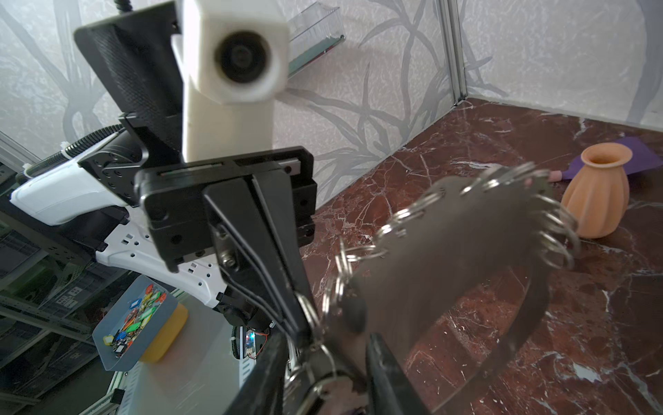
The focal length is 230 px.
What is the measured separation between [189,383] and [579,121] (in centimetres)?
97.3

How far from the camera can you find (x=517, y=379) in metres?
0.285

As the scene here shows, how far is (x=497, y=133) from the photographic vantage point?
0.548m

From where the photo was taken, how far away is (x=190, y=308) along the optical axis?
0.700m

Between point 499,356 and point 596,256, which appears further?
point 596,256

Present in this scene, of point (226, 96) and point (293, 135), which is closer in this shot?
point (226, 96)

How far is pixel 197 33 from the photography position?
0.076m

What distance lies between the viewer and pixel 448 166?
22.01 inches

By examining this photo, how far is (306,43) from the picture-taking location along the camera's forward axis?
1.619 ft

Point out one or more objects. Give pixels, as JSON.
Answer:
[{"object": "flat grey oval plate keyring", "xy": [448, 251]}]

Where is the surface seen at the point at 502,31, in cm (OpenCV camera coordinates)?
(41.7, -38.6, 54.1)

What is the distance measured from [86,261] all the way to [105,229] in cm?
4.8

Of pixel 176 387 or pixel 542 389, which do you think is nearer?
pixel 542 389

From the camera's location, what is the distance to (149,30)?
133 mm

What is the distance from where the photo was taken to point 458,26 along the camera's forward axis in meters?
0.628

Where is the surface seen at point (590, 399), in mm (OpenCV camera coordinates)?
(288, 190, 250)

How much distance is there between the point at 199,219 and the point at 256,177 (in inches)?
1.48

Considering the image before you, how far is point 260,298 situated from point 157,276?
1.183 ft
